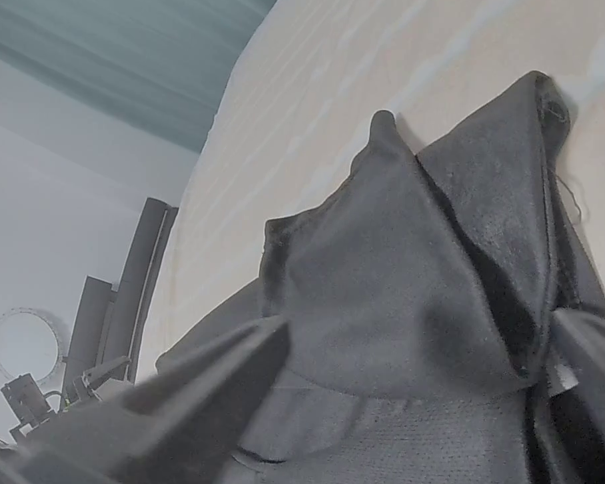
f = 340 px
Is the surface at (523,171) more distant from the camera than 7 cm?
Yes.
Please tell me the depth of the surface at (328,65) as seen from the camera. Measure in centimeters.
About 33.0 cm.
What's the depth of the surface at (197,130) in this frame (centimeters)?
About 234.5 cm.
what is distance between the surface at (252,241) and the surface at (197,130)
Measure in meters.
About 2.216 m.
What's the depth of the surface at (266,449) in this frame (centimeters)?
About 22.5 cm.
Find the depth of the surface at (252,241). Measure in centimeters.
About 36.9 cm.
